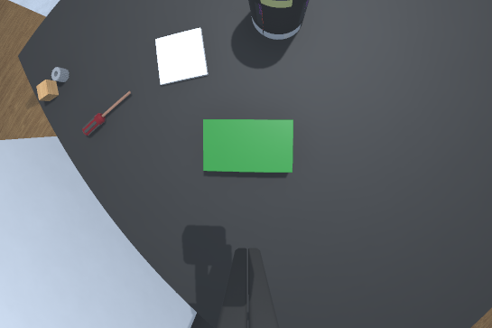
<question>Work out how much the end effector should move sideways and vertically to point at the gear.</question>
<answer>28.3 centimetres left and 5.9 centimetres up in the gripper's frame.</answer>
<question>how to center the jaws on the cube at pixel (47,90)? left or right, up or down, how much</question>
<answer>Correction is 30.7 centimetres left and 3.8 centimetres up.</answer>
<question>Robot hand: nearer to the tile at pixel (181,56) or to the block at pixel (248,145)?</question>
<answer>The block sits closer.</answer>
